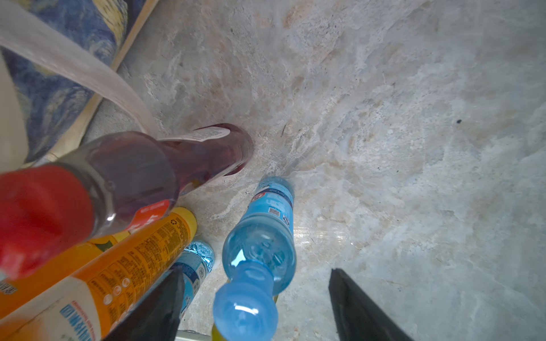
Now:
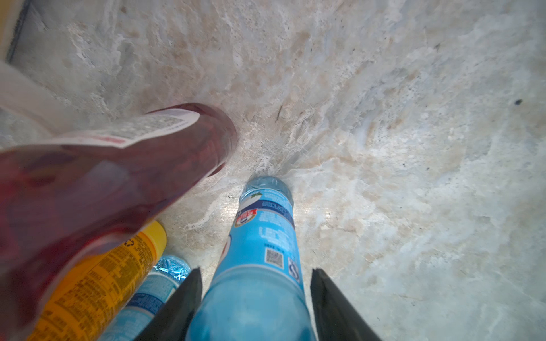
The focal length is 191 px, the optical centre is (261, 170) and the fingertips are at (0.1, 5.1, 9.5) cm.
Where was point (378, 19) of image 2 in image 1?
[350, 67]
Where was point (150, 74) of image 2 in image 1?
[195, 104]
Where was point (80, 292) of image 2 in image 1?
[147, 245]
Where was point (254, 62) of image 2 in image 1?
[266, 96]
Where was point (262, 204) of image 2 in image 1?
[269, 190]
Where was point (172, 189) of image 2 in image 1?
[218, 167]
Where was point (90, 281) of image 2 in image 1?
[152, 240]
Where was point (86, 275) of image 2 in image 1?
[150, 236]
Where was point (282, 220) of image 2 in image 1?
[283, 200]
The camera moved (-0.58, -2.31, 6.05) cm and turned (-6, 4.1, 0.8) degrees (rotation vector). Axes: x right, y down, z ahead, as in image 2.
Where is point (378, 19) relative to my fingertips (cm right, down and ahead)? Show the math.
Same point in image 1: (350, 67)
Lens distortion: small
Corrected for the turn = (350, 67) rotated by (6, -4.1, -0.8) degrees = (337, 42)
Shift in x = 337 - 378 = -41 px
Pixels from centre = 337 - 261 = 76 px
Depth = (focal length * move right - pixels from centre * move ahead) / shift = (191 * (-0.58) - 76 * 6.05) / (-41) = (-110.78 - 459.8) / (-41) = -570.58 / (-41) = 13.9 cm
Right of the camera: about 8.6 cm
Down from the camera: about -10.3 cm
Offset = (right, down, depth) - fingertips = (8.6, -10.3, 13.9) - (0.1, 5.1, 9.5) = (8.5, -15.4, 4.4) cm
Would the fingertips close on that exact spot? no
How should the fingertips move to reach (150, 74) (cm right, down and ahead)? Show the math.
Same point in image 1: (195, 104)
Lens distortion: small
Corrected for the turn = (195, 104) rotated by (6, -4.1, -0.8) degrees = (175, 79)
Shift in x = 175 - 150 = 25 px
Pixels from centre = 175 - 261 = -86 px
Depth = (focal length * move right - pixels from centre * move ahead) / shift = (191 * (-0.58) - (-86) * 6.05) / 25 = (-110.78 - (-520.3)) / 25 = 409.52 / 25 = 16.4 cm
Right of the camera: about -9.4 cm
Down from the camera: about -7.7 cm
Offset = (right, down, depth) - fingertips = (-9.4, -7.7, 16.4) - (0.1, 5.1, 9.5) = (-9.5, -12.8, 6.9) cm
Would the fingertips close on that exact spot? no
